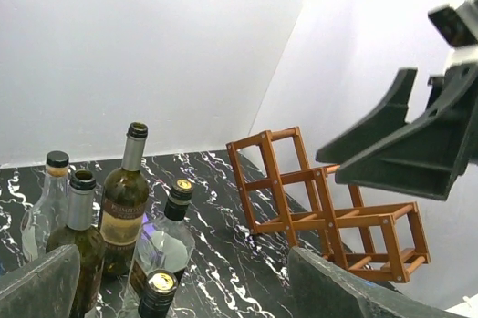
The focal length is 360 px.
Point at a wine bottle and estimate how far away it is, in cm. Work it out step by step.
Pixel: (126, 189)
Opposite edges: (102, 196), (145, 202)
Span in pixels = sqrt((145 - 102)**2 + (202 - 196)**2) = 43 px
Real span ~ 6.8 cm
Distance from the camera = focal length * real span / span in pixels = 360 * 6.8 / 43 = 56.9 cm
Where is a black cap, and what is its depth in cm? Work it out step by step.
Pixel: (57, 159)
Opposite edges: (46, 159), (68, 159)
Span in pixels = 68 - 46 = 22 px
Real span ~ 2.8 cm
Distance from the camera = focal length * real span / span in pixels = 360 * 2.8 / 22 = 45.8 cm
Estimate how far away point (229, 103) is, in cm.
109.7
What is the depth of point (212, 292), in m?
0.696
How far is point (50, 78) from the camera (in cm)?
76.6
